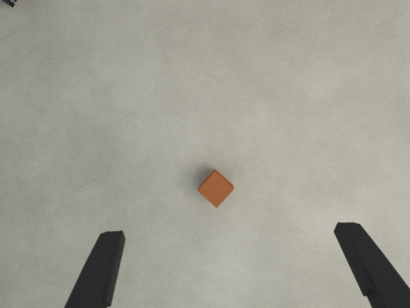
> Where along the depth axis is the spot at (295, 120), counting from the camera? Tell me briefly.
The camera is 249mm from the spot at (295, 120).
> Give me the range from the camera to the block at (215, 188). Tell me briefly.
I'd estimate 233mm.
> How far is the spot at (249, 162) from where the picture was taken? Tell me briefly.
That's 252mm.
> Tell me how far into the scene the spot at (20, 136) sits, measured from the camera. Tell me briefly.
Somewhere near 260mm.
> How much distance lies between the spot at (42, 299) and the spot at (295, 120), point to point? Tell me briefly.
Straight line: 293mm.
